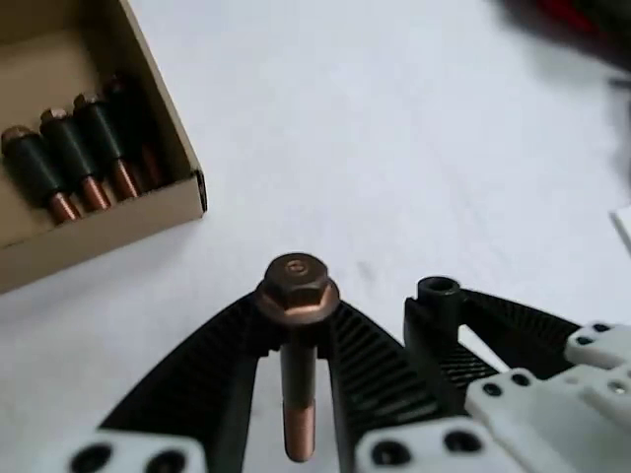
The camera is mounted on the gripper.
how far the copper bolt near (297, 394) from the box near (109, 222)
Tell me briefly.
Looks like 12.8 centimeters.

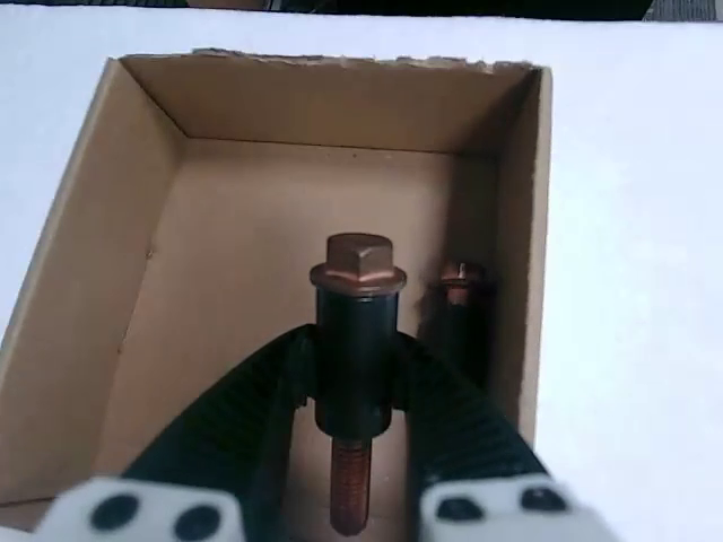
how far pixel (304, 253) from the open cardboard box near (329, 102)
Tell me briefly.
Looks like 5.9 centimeters.

